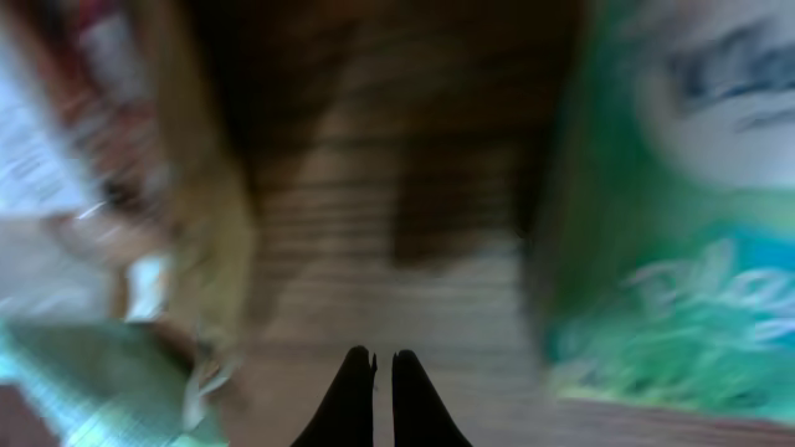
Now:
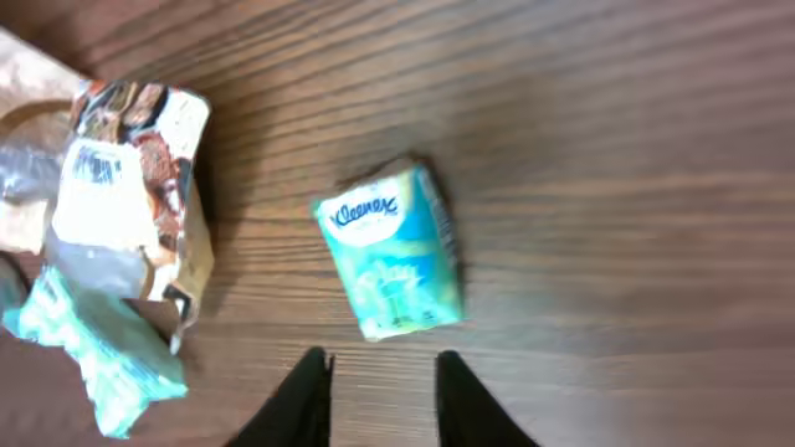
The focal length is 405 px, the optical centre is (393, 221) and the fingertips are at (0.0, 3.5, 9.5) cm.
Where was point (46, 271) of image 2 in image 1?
out of view
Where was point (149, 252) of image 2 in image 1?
[88, 230]
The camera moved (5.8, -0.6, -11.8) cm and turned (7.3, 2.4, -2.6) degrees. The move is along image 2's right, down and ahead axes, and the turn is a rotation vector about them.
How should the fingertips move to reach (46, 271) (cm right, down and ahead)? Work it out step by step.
Same point in image 1: out of view, so can't triangulate
Estimated depth ≈ 24.1 cm
Right of the camera ≈ -21.0 cm
Down from the camera ≈ 3.0 cm
From the fingertips = (right, down, depth) - fingertips = (-21.0, 3.0, 24.1) - (0.0, 3.5, 9.5) = (-21.0, -0.5, 14.6) cm
Between the fingers? no
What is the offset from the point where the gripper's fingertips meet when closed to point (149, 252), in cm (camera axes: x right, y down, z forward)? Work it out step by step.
Same point in image 1: (88, 230)
Lens distortion: small
Without the rotation = (88, 230) rotated by (-7.3, -2.4, 2.6) degrees = (56, 268)
Disparity in x = 56 - 149 = -93 px
Pixels from centre = 56 - 393 = -337 px
Depth = (focal length × move right - pixels from centre × move ahead) / disparity = (405 × 5.8 - (-337) × (-11.8)) / (-93) = (2349 - 3976.6) / (-93) = -1627.6 / (-93) = 17.5 cm
Right of the camera ≈ -10.7 cm
Down from the camera ≈ 1.3 cm
From the fingertips = (right, down, depth) - fingertips = (-10.7, 1.3, 17.5) - (0.0, 3.5, 9.5) = (-10.7, -2.2, 8.0) cm
Between the fingers? no
